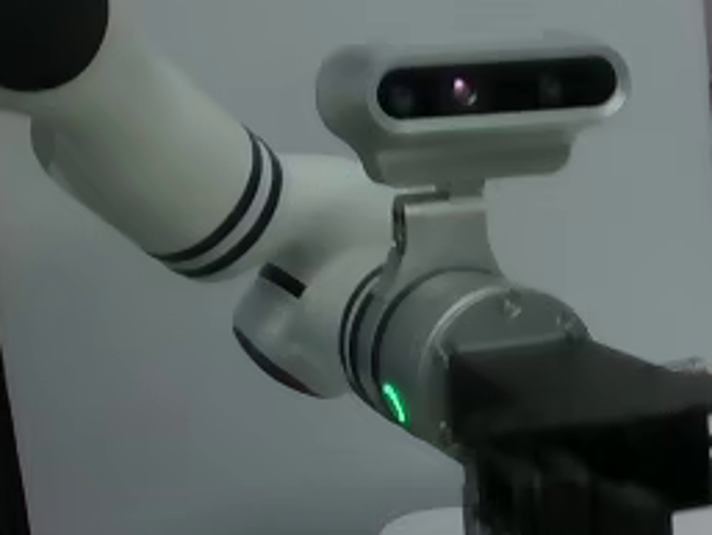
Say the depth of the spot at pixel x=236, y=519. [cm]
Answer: 92.7 cm.
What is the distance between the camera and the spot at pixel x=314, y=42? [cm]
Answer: 85.5 cm.
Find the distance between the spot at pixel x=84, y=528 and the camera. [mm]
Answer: 944 mm.
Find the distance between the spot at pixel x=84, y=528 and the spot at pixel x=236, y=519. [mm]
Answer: 87 mm.
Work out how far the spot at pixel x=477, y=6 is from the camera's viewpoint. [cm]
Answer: 84.0 cm.
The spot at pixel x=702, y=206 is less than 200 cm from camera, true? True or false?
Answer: True.
